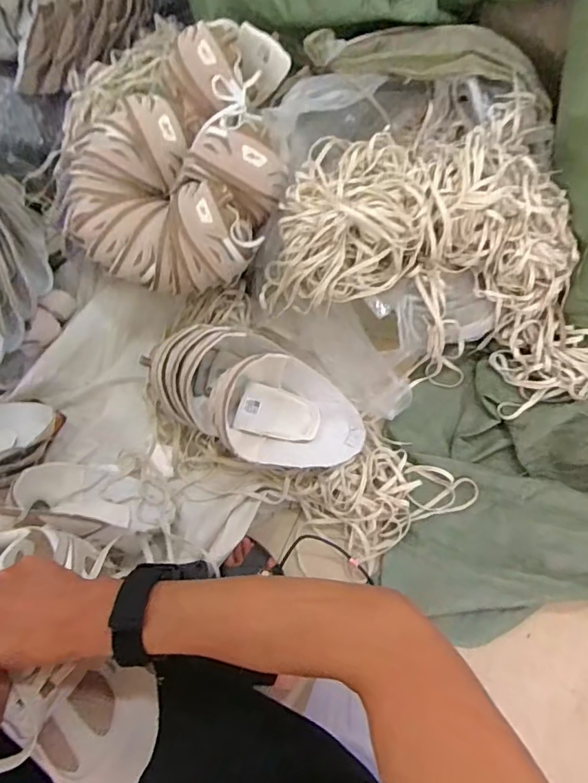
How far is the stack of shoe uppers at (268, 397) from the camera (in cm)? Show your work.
Endpoints: (162, 341), (351, 460)
Actual size ≈ 34.9 cm
Apparent size = √((351 - 162)² + (460 - 341)²) = 223 px
Focal length ≈ 490 px
Depth = focal length · actual size / apparent size = 490 · 34.9 / 223 = 76.7 cm
